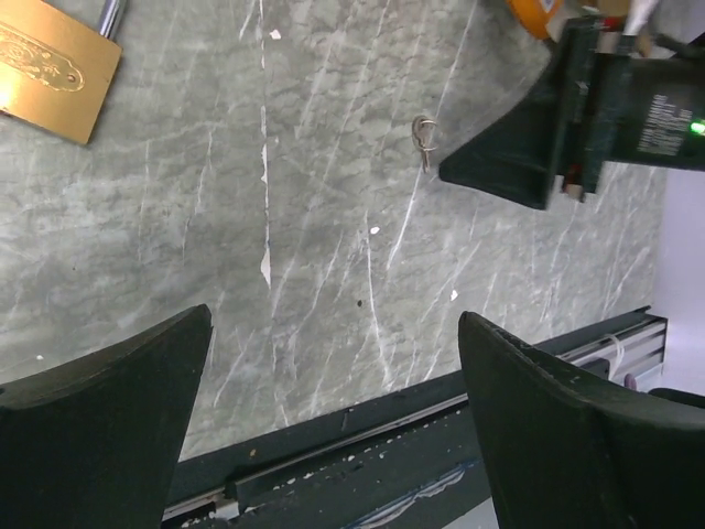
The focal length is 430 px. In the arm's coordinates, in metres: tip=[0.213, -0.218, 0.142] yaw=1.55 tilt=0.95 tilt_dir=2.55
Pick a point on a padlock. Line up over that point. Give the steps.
Padlock: pixel (57, 63)
Where the gripper would land: (209, 272)
Error right in the picture ≈ -0.070 m
Error up in the picture ≈ 0.100 m
Picture right, in the arm's axes = (cos(yaw), sin(yaw)) = (cos(1.55), sin(1.55)) = (0.021, 1.000)
Picture up, in the arm's axes = (-sin(yaw), cos(yaw)) = (-1.000, 0.021)
Move = error right × picture right + error up × picture up = -0.070 × (0.021, 1.000) + 0.100 × (-1.000, 0.021) = (-0.101, -0.068) m
New position = tip + move = (0.213, -0.218) + (-0.101, -0.068) = (0.112, -0.286) m
Distance to move = √((-0.101)² + (-0.068)²) = 0.122 m
Already lined up (within 0.02 m)? 0.122 ≥ 0.02, so no
